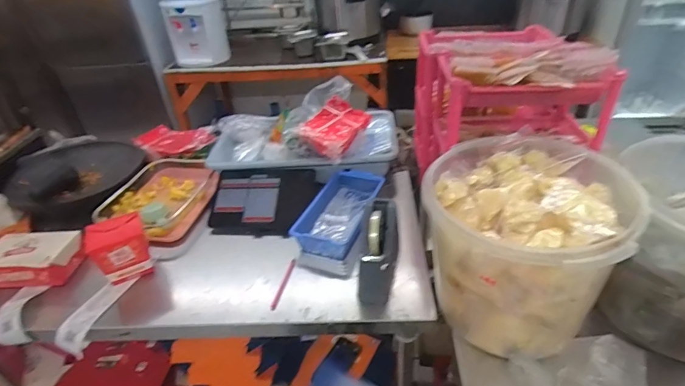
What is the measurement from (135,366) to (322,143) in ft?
2.661

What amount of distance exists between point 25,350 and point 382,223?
125.4 centimetres

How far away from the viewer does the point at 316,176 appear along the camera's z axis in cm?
98.2

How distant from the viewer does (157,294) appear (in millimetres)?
829

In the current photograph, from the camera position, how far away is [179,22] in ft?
5.989

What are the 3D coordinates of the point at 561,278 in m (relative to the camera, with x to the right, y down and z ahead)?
(0.286, 0.111, 0.530)

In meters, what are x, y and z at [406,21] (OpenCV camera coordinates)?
(0.348, -0.941, 2.230)

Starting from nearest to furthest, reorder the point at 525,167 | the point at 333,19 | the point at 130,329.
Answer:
the point at 525,167 → the point at 130,329 → the point at 333,19

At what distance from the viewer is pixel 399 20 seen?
2275 mm

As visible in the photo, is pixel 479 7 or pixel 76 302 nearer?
pixel 76 302

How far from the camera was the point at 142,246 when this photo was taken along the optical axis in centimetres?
81.2

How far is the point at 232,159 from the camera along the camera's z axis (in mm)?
1095

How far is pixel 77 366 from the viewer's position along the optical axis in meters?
1.174

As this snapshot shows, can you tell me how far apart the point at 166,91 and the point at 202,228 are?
1.272m

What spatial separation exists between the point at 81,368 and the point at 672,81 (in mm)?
2687

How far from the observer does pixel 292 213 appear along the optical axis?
94.9cm

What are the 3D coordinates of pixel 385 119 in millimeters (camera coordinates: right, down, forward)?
(119, -201, 1116)

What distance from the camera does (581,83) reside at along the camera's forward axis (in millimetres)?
678

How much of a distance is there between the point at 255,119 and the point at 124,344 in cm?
74.3

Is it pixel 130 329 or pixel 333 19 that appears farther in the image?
pixel 333 19

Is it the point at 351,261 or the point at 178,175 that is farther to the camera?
the point at 178,175

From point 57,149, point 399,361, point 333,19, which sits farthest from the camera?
point 333,19

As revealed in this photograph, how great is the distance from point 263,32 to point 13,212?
5.615 ft
